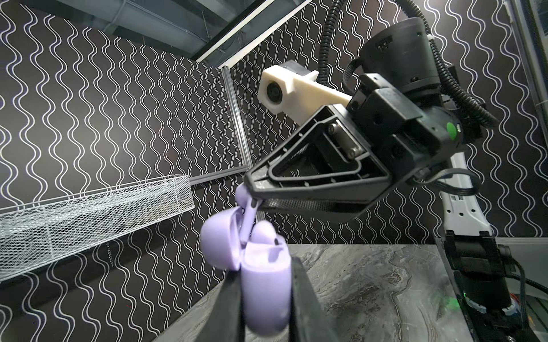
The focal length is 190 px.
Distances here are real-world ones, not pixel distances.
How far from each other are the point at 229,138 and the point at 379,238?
0.818m

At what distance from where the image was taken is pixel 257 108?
101.5 centimetres

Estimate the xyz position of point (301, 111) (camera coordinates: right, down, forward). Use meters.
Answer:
(0.030, -0.043, 0.178)

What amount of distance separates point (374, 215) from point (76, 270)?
94.6 centimetres

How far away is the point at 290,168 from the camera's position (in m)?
0.132

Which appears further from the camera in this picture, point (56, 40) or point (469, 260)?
point (56, 40)

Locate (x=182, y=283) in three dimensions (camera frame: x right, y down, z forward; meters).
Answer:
(-0.310, 0.412, 0.682)

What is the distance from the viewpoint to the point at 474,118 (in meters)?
0.181

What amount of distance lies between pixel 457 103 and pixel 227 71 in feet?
3.588

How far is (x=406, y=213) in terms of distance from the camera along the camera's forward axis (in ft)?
2.280

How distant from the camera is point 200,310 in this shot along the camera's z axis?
62.0cm

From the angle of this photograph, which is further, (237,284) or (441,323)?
(441,323)

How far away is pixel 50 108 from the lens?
518 mm

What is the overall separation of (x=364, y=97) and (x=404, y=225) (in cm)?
76.7

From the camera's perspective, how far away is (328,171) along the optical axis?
0.133m

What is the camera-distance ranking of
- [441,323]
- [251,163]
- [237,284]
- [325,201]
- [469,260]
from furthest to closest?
[251,163], [441,323], [469,260], [325,201], [237,284]

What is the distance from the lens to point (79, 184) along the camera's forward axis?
1.726 feet

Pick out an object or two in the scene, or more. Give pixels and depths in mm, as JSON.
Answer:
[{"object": "lavender charging case", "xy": [265, 295], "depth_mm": 67}]
